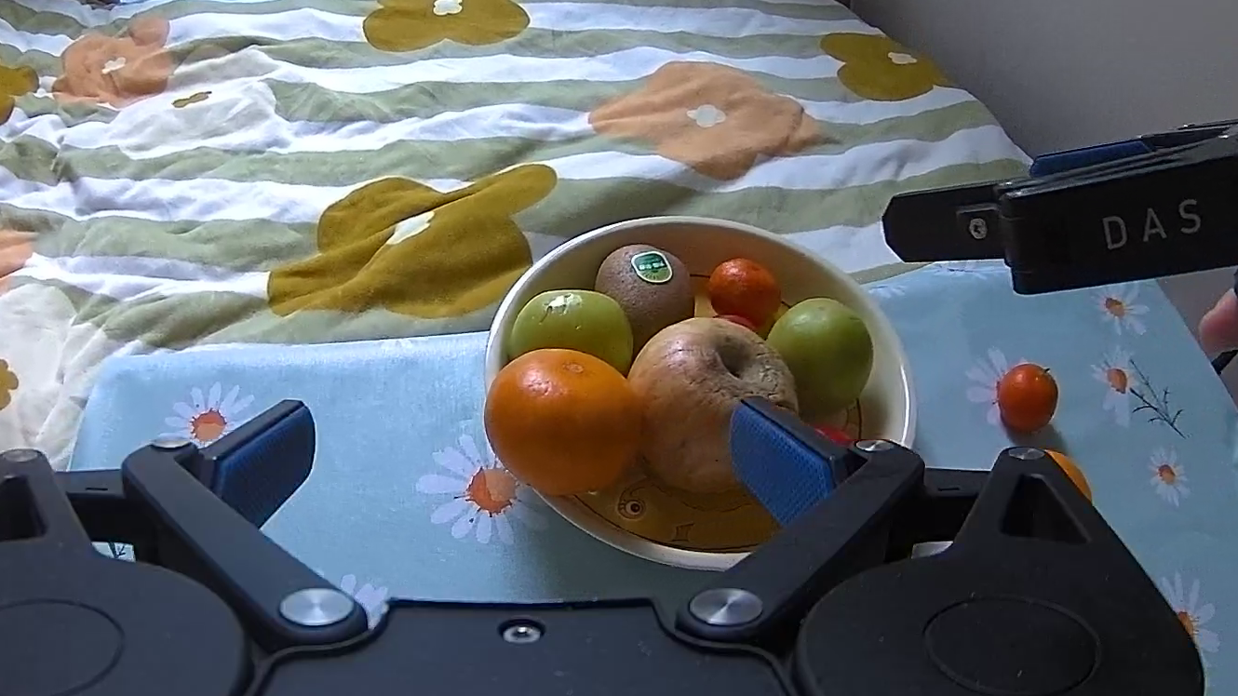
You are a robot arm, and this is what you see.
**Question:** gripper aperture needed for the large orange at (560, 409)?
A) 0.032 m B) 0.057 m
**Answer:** B)

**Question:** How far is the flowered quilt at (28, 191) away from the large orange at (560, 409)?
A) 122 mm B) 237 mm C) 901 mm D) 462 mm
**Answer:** C)

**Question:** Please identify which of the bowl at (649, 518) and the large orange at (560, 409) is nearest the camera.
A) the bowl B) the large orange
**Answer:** B)

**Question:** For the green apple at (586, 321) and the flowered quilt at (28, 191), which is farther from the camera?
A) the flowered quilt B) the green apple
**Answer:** A)

